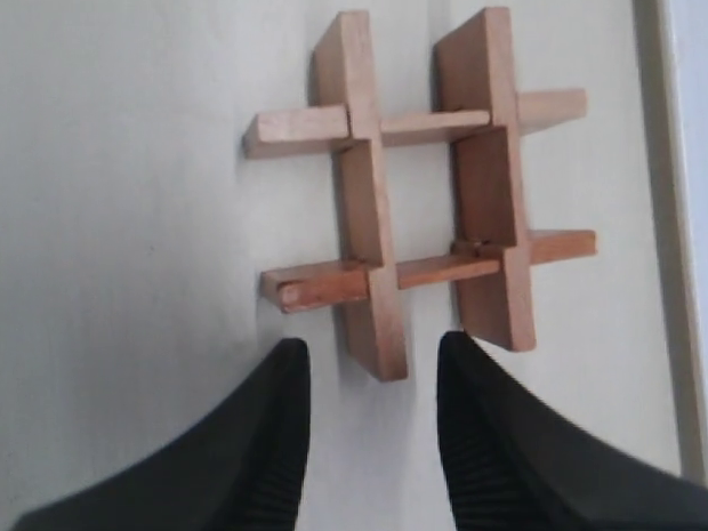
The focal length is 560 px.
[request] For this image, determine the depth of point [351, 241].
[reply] Approx. 13.9 cm.
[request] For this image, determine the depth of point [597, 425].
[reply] Approx. 16.8 cm.
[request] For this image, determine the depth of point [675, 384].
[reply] Approx. 17.6 cm.
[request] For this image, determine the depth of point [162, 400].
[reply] Approx. 13.1 cm.
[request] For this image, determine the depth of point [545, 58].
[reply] Approx. 15.5 cm.
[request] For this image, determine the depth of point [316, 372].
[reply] Approx. 14.2 cm.
